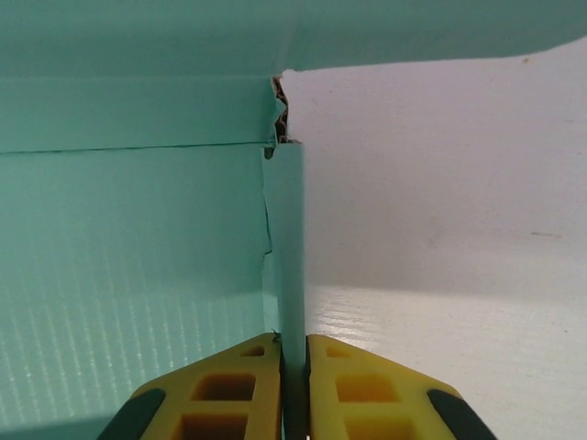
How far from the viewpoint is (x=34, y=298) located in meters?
0.113

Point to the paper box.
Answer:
(290, 257)

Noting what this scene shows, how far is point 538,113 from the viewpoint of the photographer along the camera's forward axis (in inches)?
3.63

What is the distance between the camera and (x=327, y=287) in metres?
0.111

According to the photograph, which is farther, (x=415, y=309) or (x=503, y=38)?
(x=415, y=309)

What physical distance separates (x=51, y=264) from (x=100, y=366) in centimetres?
3.8

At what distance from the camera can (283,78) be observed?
95 millimetres

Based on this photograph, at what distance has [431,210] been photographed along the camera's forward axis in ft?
0.333

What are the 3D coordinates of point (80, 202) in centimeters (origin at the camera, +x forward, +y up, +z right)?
(10.5, 0.5, -6.4)

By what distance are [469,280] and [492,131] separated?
43 millimetres

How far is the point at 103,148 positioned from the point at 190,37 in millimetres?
39

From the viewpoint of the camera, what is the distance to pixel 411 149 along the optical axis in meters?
0.098

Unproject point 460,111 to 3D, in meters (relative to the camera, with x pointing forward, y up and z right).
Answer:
(0.094, 0.028, 0.044)

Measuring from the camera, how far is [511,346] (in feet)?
0.360

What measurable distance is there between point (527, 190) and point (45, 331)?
0.153 meters

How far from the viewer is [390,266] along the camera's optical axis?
4.22 inches
